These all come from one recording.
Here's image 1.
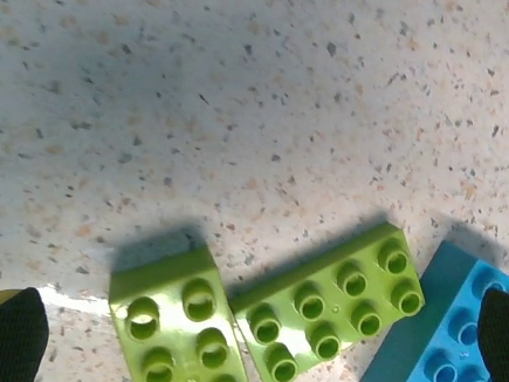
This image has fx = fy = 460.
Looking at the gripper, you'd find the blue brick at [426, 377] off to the right in this shot.
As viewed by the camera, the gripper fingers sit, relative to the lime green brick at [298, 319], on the left.
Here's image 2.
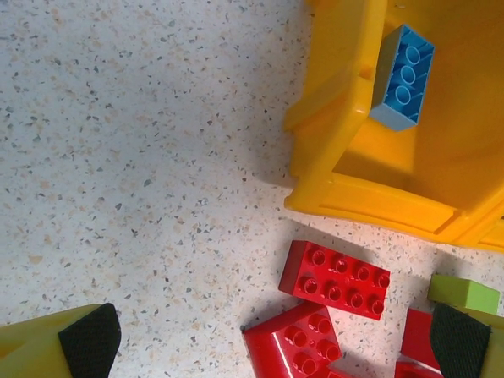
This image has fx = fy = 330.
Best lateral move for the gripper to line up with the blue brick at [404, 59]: right.
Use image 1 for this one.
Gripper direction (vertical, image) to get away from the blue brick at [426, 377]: up.
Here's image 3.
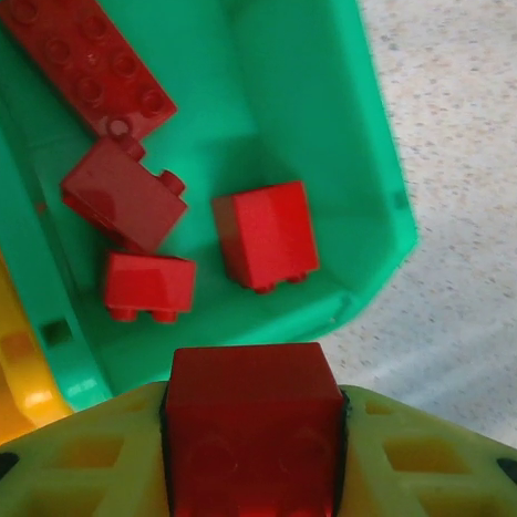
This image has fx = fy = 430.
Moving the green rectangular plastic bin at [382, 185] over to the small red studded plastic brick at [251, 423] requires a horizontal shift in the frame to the left.
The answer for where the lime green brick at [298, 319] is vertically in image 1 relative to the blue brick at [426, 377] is up.
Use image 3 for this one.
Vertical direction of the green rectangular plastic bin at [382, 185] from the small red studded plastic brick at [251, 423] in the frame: up
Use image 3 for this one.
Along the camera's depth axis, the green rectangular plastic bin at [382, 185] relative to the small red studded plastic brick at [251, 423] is farther.
